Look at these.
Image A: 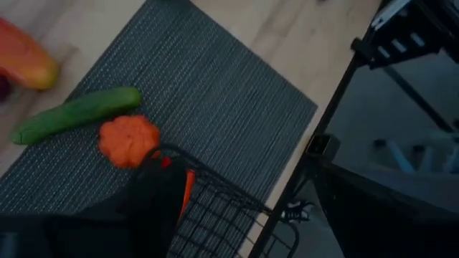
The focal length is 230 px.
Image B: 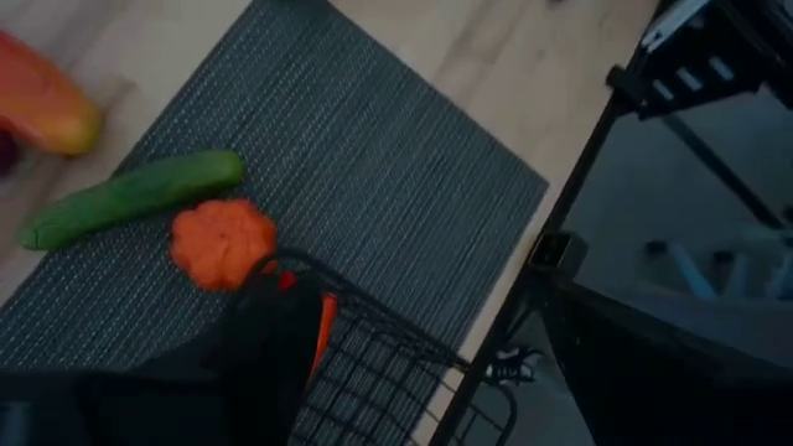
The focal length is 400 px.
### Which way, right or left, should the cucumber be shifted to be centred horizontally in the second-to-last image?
Right.

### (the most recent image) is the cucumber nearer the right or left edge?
Left.

